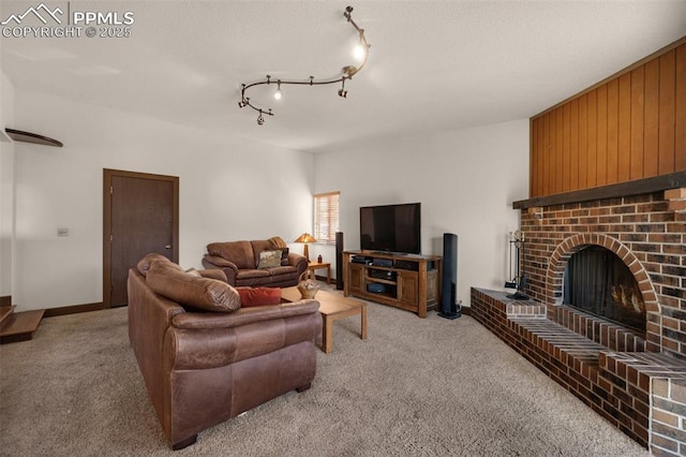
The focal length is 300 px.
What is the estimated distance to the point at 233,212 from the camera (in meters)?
5.24

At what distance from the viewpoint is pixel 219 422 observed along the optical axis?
1.68 m

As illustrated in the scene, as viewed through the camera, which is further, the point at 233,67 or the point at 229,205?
the point at 229,205

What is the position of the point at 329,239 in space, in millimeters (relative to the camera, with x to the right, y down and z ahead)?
(-283, 237, 6238)

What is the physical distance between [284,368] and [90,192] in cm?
381

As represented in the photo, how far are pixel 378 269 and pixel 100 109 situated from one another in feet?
14.5

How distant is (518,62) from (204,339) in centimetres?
317

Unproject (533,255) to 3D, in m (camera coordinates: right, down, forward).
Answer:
(2.23, 0.32, 3.47)

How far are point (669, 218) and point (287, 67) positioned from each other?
10.4 ft

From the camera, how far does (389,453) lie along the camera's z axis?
1578 mm

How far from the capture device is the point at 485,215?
4.04m

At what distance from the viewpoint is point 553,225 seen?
10.4 ft

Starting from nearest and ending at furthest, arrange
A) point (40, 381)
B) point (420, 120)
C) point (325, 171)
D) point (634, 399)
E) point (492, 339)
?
point (634, 399), point (40, 381), point (492, 339), point (420, 120), point (325, 171)

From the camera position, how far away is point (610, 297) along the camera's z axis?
2648 millimetres

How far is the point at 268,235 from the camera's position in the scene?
5723 mm

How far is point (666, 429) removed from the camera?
1.61 metres

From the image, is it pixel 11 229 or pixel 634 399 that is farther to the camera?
pixel 11 229

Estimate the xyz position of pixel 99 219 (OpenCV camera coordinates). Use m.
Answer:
(-3.27, -0.12, 3.96)

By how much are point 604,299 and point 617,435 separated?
1341 mm

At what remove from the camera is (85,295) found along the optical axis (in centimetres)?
387

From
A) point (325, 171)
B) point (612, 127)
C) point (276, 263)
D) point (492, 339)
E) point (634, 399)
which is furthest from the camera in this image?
point (325, 171)

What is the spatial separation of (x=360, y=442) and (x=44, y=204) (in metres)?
4.51

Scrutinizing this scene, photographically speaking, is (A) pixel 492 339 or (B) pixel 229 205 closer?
(A) pixel 492 339
